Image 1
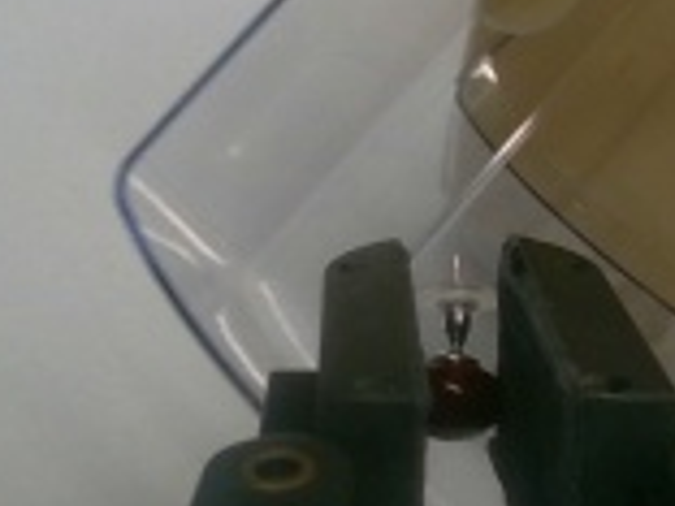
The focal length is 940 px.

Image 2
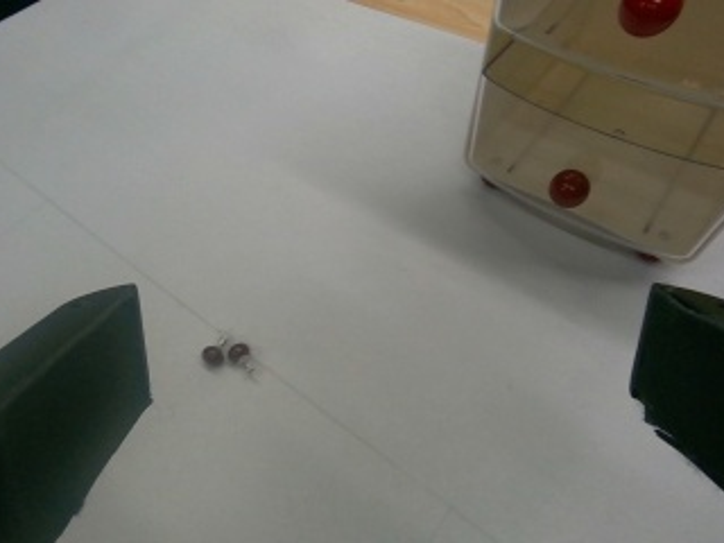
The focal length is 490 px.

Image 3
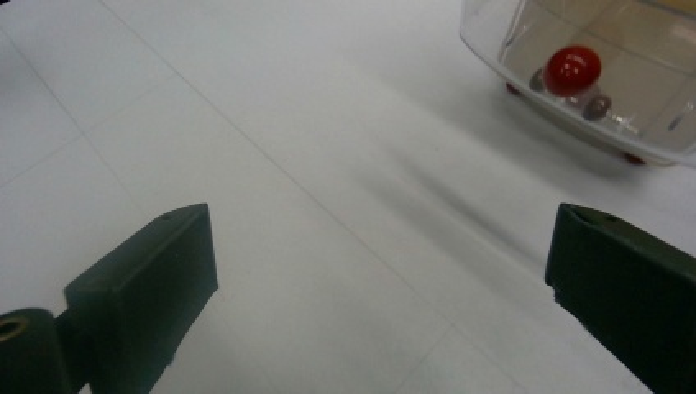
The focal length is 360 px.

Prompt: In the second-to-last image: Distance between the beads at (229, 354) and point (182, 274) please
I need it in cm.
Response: 6.4cm

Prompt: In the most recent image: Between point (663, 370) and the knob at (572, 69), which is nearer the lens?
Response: Point (663, 370)

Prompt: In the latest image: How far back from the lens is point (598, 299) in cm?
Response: 8.0cm

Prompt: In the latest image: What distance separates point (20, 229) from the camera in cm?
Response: 25.3cm

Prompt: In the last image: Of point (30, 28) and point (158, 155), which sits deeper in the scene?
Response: Point (30, 28)

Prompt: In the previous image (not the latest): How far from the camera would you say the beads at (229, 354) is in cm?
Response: 24.1cm

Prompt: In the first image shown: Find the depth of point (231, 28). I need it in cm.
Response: 31.7cm

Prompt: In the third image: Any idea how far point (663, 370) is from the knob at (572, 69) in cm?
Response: 9.2cm

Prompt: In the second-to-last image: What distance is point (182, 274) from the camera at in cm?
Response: 27.6cm

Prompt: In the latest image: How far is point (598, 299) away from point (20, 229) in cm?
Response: 33.8cm

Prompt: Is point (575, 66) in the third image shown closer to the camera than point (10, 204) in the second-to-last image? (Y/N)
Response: Y

